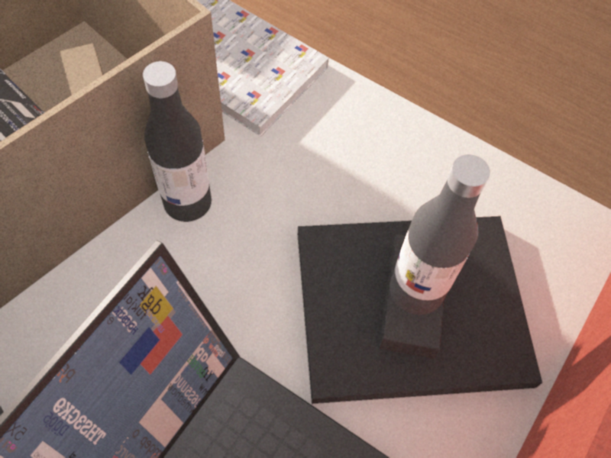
> Distance of the surface at (8, 228) relative to the bottle at (440, 239)? No need to be exact.
43 centimetres.
> closest to cam between the surface at (264, 37) and the surface at (130, 360)?
The surface at (130, 360).
> Which is the closer of the two, the surface at (416, 94) or the bottle at (440, 239)?
The bottle at (440, 239).
> need distance the surface at (416, 94) to the surface at (177, 7)
No need to be exact.
108 centimetres.
> Please tell me the depth of the box at (356, 311) as seen from the camera. No need to be exact.
75 centimetres.
> Estimate the true distance between the box at (356, 311) and the surface at (130, 360). No need to be exact.
26 centimetres.
> How far are the surface at (291, 420) and the surface at (264, 37) from each other? No need to be exact.
53 centimetres.
